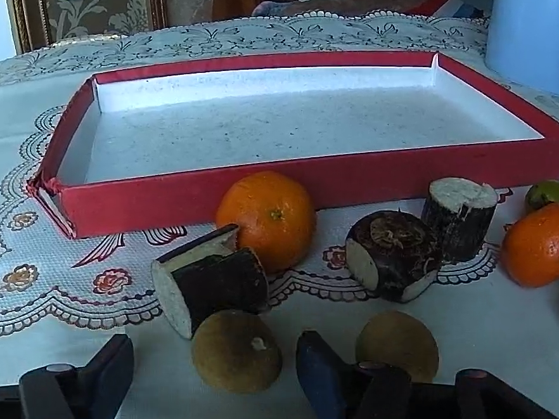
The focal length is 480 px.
Compared with panning right, does panning the camera left carry less or more chance of the pale blue kettle blocking the middle of the view?
=> less
Would a rightward swipe starting at the small round brown fruit at x=236, y=354, as seen by the camera, head toward the pale blue kettle?
=> yes
Suppose we store range-from-camera for the pale blue kettle and the small round brown fruit at x=236, y=354. Which gets the minimum of the two ranges, the pale blue kettle or the small round brown fruit at x=236, y=354?
=> the small round brown fruit
